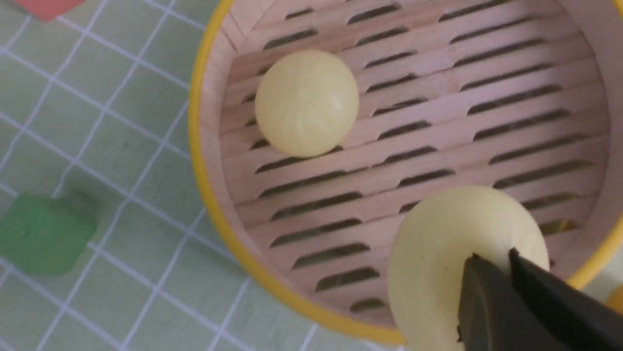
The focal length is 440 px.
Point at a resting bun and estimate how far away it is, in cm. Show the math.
Location: (307, 102)
Opposite edges: (268, 142), (346, 64)
Apparent span = √((346 - 268)² + (142 - 64)²) = 110 px
Real span ≈ 5.7 cm
Depth = focal length × real span / apparent span = 440 × 5.7 / 110 = 22.8 cm
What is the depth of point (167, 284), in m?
0.28
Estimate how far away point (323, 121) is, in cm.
22.6
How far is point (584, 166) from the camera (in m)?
0.23
